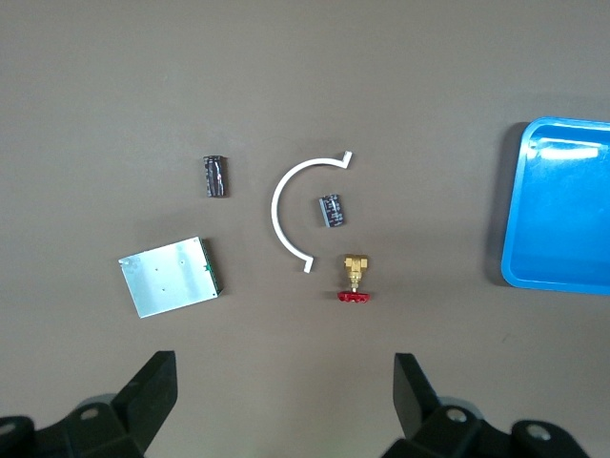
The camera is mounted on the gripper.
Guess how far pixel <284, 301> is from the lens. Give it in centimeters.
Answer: 61.2
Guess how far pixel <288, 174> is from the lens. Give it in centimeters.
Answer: 56.1
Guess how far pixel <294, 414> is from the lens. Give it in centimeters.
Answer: 63.9
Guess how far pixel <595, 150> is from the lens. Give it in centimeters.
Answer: 58.2
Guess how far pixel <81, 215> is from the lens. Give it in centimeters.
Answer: 59.0
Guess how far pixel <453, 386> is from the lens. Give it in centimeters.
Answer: 63.5
